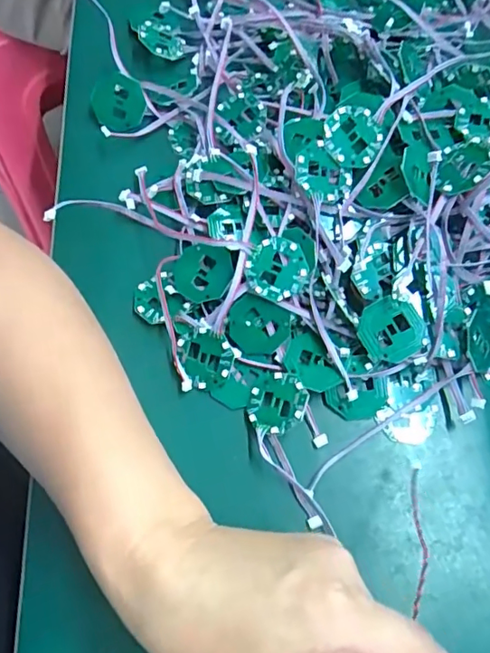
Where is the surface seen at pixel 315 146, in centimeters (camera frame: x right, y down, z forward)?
(4.0, -10.2, 29.5)

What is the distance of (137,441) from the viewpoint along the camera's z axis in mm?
229

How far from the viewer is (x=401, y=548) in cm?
27.2

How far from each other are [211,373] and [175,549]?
111 mm

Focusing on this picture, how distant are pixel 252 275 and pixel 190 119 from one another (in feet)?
0.442

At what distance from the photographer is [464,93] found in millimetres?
318

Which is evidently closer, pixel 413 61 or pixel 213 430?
pixel 213 430

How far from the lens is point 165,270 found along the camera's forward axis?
0.310 m

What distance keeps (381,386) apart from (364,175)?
121 mm

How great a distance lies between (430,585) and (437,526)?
29 mm

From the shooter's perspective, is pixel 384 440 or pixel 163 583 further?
pixel 384 440

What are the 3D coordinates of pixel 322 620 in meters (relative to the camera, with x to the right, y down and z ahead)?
(0.026, 0.099, 0.173)

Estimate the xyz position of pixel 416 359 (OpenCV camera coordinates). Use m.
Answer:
(0.093, 0.018, 0.280)

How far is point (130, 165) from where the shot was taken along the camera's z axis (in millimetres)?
337

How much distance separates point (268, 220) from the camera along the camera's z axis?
0.998 ft

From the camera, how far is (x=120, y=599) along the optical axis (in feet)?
0.628

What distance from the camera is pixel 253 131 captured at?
0.333 m

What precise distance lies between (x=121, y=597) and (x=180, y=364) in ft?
0.427

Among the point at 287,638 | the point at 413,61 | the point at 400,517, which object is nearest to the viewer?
the point at 287,638

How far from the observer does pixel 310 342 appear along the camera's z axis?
0.296m

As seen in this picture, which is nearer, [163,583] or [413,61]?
[163,583]

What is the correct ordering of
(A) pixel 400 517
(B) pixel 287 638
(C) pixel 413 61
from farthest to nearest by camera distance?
1. (C) pixel 413 61
2. (A) pixel 400 517
3. (B) pixel 287 638

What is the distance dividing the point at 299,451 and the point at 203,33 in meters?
0.297
